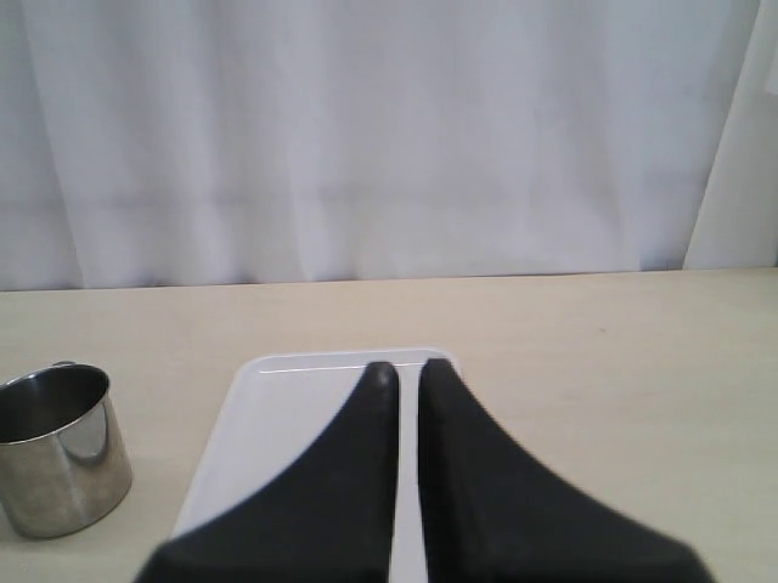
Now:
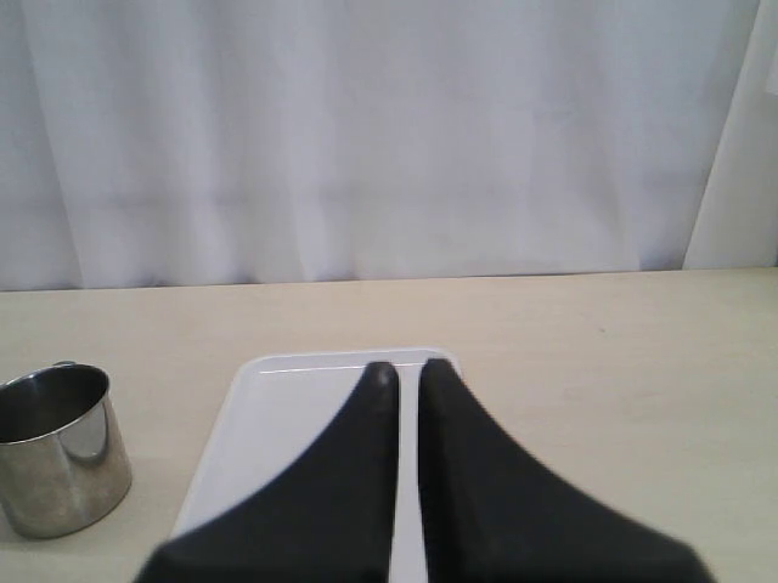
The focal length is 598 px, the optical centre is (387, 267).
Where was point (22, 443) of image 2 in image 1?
[22, 443]
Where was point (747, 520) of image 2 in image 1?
[748, 520]
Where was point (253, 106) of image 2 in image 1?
[253, 105]
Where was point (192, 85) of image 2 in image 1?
[192, 85]
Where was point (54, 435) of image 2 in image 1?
[54, 435]
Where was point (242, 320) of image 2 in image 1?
[242, 320]
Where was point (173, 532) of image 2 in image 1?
[173, 532]
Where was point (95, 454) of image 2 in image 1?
[95, 455]
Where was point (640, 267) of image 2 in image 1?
[640, 267]
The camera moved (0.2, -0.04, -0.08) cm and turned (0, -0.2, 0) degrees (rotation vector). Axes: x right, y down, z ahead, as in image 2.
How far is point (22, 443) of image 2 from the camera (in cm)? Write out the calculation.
Same point in image 1: (22, 443)
Lens distortion: small
Without the rotation = (22, 443) rotated by (0, 0.2, 0) degrees = (25, 443)
Disparity in x = 25 − 22 = 3 px, too small to triangulate
Depth ≈ 35.2 cm
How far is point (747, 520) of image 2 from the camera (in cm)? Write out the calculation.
Same point in image 1: (748, 520)
Lens distortion: small
Without the rotation = (748, 520) rotated by (0, 0.2, 0) degrees = (751, 521)
Disparity in x = 751 − 747 = 4 px, too small to triangulate
Depth ≈ 38.3 cm
